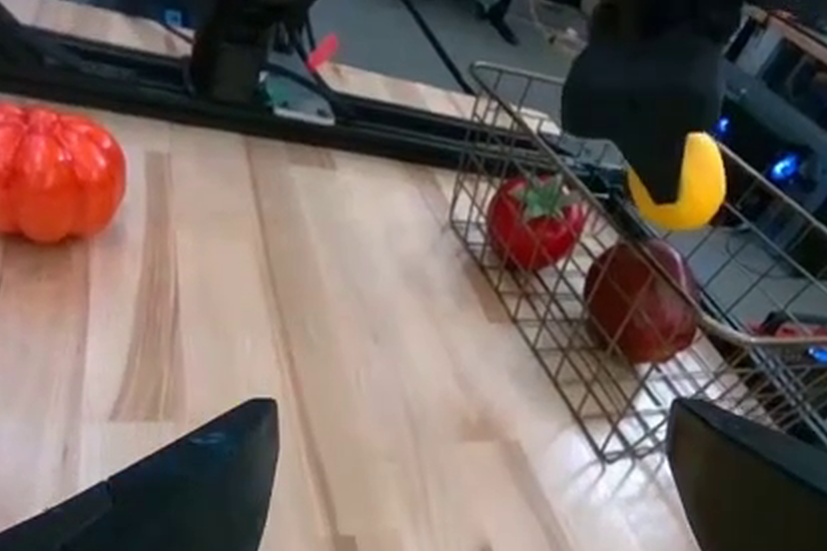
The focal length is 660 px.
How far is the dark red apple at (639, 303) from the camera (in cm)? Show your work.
Real span ≈ 8.1 cm
Edge pixels: (630, 244), (649, 362)
Apparent span = √((649 − 630)² + (362 − 244)²) = 120 px
Depth = focal length × real span ÷ apparent span = 660 × 8.1 ÷ 120 = 44.5 cm
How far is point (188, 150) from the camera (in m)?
0.466
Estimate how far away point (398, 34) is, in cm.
343.9
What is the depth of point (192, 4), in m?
0.460
